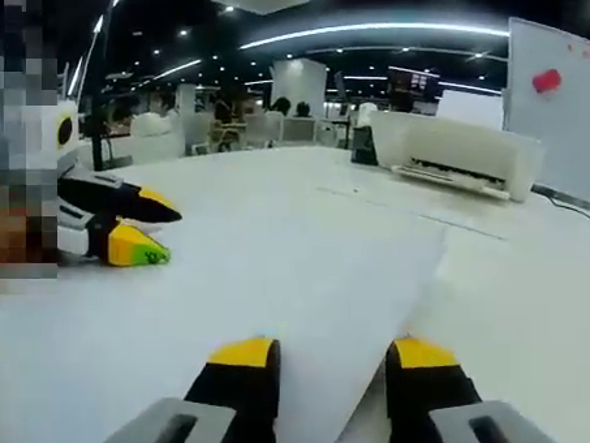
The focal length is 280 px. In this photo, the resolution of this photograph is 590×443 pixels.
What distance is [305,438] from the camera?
2.94 inches

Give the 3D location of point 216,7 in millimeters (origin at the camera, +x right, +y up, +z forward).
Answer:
(-1256, 3051, 2948)

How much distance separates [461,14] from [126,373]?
4.197 m

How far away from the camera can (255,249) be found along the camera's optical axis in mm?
219

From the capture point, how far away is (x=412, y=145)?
597mm

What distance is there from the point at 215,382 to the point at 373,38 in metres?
5.323

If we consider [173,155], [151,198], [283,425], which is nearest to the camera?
[283,425]

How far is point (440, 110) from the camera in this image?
2.432 ft

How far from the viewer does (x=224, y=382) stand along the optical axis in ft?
0.253

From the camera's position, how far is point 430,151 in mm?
579

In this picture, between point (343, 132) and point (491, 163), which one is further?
point (343, 132)

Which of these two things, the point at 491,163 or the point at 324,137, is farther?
the point at 324,137

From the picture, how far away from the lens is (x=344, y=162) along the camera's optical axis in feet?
2.416

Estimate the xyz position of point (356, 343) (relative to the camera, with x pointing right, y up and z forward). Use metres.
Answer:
(0.028, -0.059, 0.120)

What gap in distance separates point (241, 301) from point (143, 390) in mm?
77

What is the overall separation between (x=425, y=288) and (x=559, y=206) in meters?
0.676

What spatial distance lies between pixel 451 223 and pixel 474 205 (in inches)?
5.68

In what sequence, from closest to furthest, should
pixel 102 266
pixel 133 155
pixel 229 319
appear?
1. pixel 229 319
2. pixel 102 266
3. pixel 133 155

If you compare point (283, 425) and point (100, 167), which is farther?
point (100, 167)

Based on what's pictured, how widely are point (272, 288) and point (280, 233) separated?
91mm

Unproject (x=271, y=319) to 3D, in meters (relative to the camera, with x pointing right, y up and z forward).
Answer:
(-0.013, -0.052, 0.138)

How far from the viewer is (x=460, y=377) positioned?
67 millimetres

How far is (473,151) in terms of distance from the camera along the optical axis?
1.654ft
